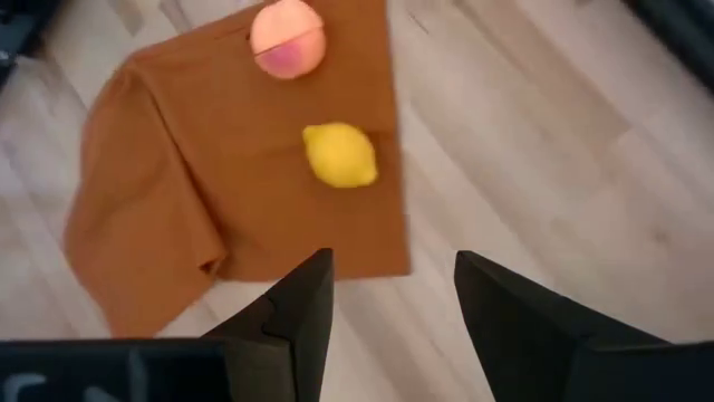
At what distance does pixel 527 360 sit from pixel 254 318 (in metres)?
0.05

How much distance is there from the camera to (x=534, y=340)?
0.228ft

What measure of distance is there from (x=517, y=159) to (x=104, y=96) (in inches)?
14.49

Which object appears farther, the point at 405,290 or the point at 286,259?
the point at 286,259

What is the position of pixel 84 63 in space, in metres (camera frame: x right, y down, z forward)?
(-0.273, -0.143, 0.365)

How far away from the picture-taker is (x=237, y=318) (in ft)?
0.21

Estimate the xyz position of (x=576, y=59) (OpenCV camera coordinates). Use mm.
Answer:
(139, -91, 226)

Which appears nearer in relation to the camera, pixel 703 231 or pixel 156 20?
pixel 703 231

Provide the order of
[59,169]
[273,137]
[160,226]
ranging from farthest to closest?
[59,169] > [160,226] > [273,137]

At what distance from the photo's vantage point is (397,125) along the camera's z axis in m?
0.27

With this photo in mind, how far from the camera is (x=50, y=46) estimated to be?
0.38m

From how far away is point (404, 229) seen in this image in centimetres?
26.8

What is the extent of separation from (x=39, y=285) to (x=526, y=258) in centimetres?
51.5

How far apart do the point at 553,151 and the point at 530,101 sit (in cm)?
3.6

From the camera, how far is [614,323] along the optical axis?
0.213 ft

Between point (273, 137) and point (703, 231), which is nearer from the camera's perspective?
point (703, 231)

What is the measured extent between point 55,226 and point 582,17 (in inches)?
20.65

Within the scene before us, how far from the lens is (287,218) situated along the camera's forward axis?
0.980 feet

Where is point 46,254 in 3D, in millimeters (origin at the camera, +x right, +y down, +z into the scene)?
(-350, 56, 410)

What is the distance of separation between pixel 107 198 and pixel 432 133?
1.012 feet

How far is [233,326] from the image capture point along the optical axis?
0.205ft

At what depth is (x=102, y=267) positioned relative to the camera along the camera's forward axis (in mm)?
369

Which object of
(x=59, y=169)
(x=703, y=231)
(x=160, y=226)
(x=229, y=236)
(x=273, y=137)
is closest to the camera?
(x=703, y=231)
